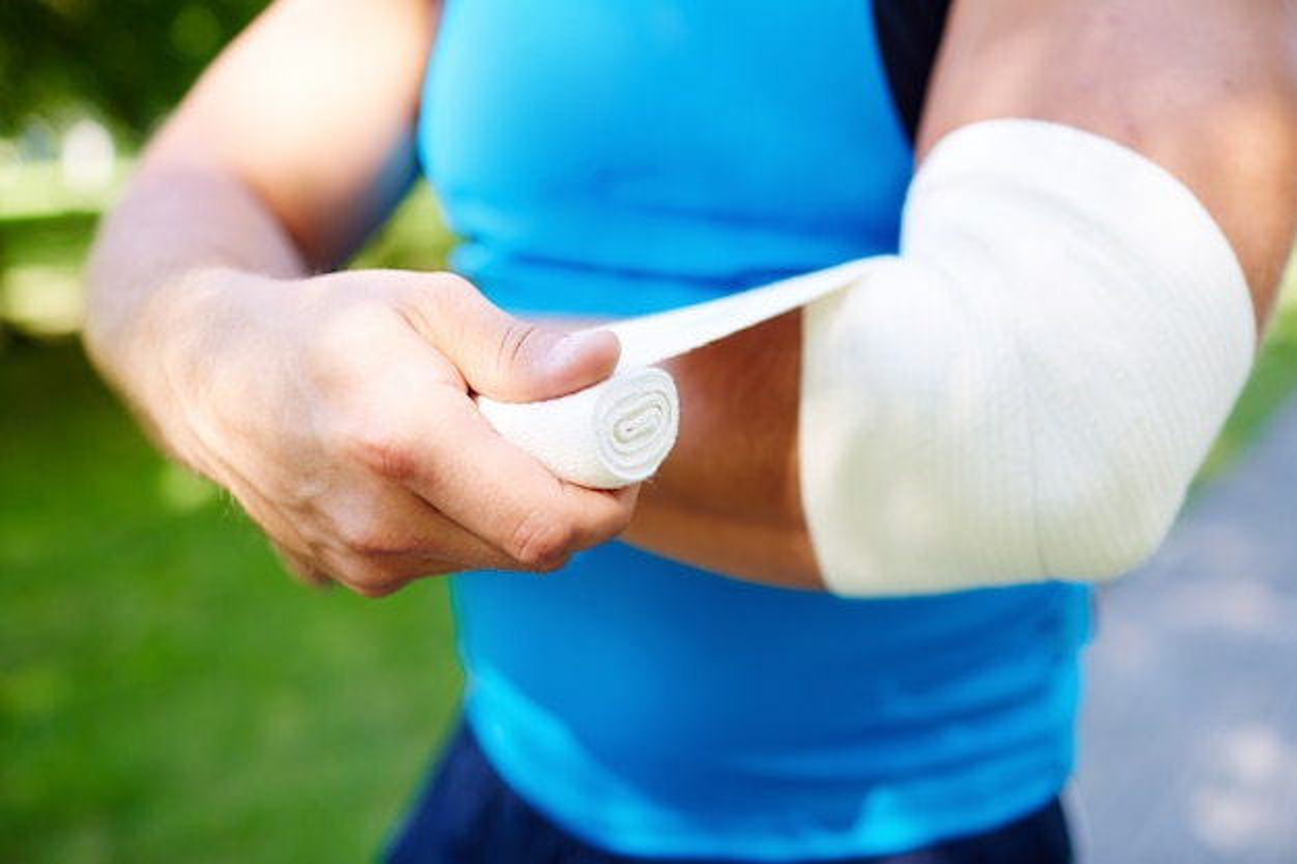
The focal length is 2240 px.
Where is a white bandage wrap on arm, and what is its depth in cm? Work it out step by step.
Location: (1020, 369)
Opposite edges: (846, 593), (1169, 175)
Size in the image = √((1169 - 846)² + (593 - 175)²) = 528 px
Actual size ≈ 17.5 cm
Distance = focal length · actual size / size in the image = 2240 · 17.5 / 528 = 74.2 cm
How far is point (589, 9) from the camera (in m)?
0.875
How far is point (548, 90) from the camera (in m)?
0.878
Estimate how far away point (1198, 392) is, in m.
0.742
